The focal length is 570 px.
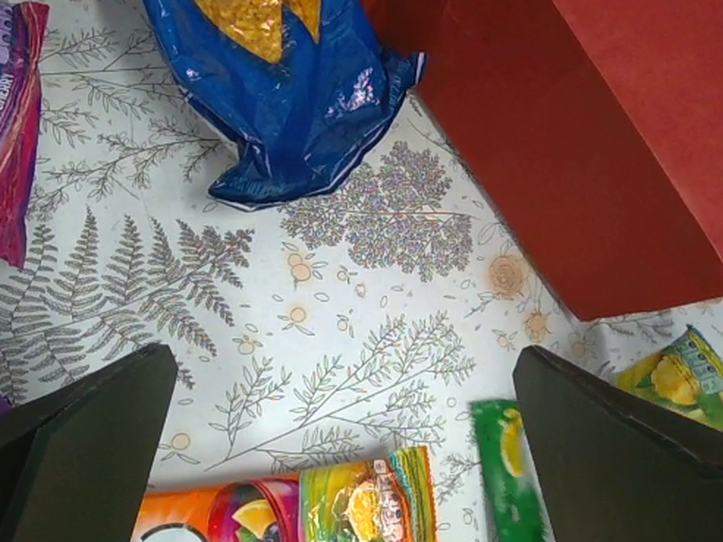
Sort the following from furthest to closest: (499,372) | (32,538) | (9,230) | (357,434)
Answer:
1. (499,372)
2. (357,434)
3. (9,230)
4. (32,538)

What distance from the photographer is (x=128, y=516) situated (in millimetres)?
118

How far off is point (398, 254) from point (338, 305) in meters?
0.052

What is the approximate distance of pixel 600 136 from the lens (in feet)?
0.972

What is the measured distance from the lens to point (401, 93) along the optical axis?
0.339 meters

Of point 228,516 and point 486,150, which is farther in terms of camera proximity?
point 486,150

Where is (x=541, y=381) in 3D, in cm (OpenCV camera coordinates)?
(4.2, 2.6, 13.1)

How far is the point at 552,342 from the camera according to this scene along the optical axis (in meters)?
0.380

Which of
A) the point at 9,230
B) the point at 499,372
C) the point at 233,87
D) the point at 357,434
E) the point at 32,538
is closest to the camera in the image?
the point at 32,538

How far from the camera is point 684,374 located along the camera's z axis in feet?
1.282

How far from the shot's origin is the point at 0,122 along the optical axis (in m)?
0.245

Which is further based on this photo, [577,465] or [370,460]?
[370,460]

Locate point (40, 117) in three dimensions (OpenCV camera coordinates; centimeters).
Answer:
(-15.4, -7.3, 27.2)

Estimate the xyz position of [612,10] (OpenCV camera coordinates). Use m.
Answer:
(0.125, -0.130, 0.286)

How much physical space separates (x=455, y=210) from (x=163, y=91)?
18.8cm

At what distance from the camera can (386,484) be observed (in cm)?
29.2

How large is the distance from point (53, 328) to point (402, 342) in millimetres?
183

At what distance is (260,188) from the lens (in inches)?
10.78

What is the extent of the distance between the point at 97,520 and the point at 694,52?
1.132 feet

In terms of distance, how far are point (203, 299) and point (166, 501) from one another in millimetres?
98

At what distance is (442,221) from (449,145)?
55 mm

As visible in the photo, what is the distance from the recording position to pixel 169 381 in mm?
147

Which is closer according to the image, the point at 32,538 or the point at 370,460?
the point at 32,538
